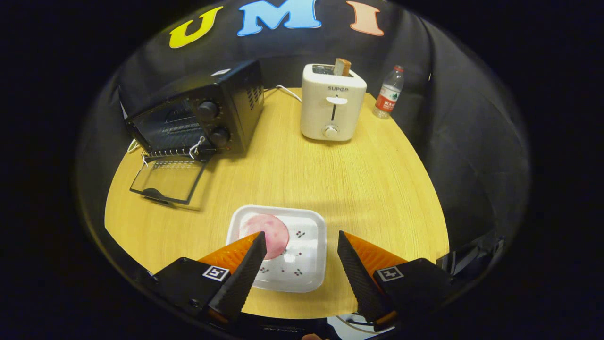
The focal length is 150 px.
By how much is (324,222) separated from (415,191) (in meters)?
0.197

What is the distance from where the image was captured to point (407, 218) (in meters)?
0.209

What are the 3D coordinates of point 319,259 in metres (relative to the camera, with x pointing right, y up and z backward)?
(0.017, -0.135, -0.172)

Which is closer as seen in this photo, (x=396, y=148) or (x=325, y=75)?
(x=325, y=75)

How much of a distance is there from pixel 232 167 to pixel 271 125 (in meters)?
0.164

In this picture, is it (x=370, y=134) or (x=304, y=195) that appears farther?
(x=370, y=134)

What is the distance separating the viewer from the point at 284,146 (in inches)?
12.60

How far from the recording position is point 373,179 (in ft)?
0.870

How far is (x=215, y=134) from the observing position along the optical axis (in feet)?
0.723

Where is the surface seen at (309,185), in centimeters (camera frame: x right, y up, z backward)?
(0.5, -2.7, -25.4)

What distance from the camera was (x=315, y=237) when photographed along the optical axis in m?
0.196

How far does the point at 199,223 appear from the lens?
193 millimetres

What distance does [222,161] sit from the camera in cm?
29.1

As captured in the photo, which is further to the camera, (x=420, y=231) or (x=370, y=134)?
(x=370, y=134)

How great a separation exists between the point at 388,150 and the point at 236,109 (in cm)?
33.5

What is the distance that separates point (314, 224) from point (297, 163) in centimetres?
13.4

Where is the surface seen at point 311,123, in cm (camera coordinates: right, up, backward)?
(1.1, 11.4, -29.6)

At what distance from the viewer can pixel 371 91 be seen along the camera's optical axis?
58.3cm

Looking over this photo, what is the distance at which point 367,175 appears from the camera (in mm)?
271

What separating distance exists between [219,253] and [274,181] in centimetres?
18.1

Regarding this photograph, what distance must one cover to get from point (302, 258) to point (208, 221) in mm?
162
